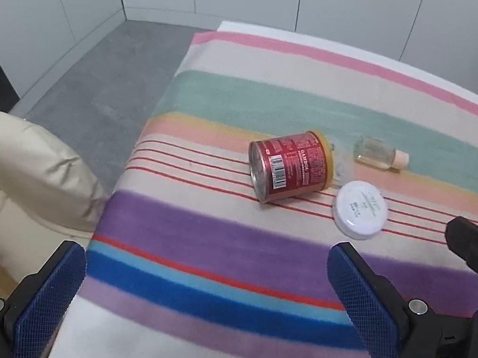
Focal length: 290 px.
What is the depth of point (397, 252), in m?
0.223
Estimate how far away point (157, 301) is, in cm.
21.8
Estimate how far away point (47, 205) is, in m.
0.276
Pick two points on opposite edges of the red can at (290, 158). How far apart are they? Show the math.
Actual size: about 5.4 cm
Edge pixels: (286, 135), (297, 196)
Apparent size = sqrt((297 - 286)^2 + (196 - 135)^2) = 62 px
